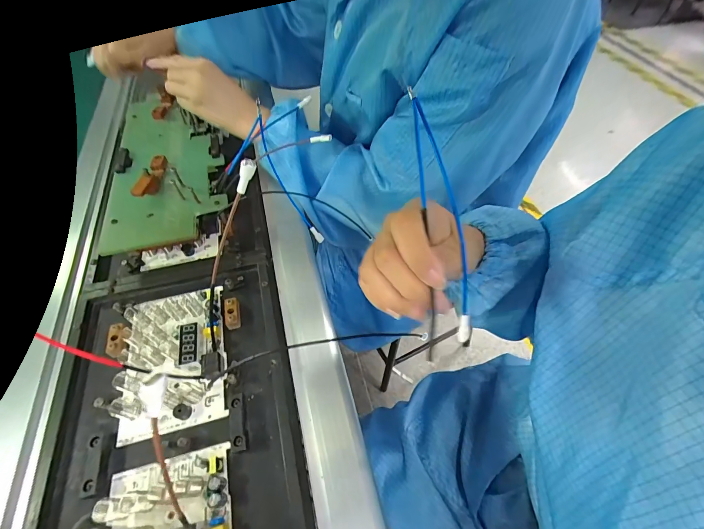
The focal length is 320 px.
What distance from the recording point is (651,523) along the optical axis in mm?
162

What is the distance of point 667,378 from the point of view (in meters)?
0.166

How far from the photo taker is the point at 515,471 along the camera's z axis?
1.107ft

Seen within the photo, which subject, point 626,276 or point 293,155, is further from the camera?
point 293,155

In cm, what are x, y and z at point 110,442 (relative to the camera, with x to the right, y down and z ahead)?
(-20.0, 14.6, 26.7)

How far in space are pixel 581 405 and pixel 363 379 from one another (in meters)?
0.884

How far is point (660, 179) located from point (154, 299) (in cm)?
43.1

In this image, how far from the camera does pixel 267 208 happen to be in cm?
40.3

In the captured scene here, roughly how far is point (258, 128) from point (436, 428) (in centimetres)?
42.0

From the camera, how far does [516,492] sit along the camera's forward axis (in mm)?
327

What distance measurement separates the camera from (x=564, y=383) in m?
0.227

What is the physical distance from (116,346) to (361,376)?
2.724ft

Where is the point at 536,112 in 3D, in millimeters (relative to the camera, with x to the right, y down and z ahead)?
(206, -170, 361)

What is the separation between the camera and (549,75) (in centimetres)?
32.6

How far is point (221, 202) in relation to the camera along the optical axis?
0.375 m

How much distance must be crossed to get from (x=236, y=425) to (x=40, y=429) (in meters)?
0.170

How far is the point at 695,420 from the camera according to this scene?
0.155 meters

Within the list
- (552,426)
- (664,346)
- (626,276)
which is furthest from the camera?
(552,426)

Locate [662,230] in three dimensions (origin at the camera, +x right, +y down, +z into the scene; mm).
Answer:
(175, -19, 182)

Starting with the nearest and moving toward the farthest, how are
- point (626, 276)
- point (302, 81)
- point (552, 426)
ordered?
1. point (626, 276)
2. point (552, 426)
3. point (302, 81)

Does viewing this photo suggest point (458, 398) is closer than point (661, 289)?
No

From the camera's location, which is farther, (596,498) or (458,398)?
(458,398)

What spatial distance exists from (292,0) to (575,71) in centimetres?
41.6
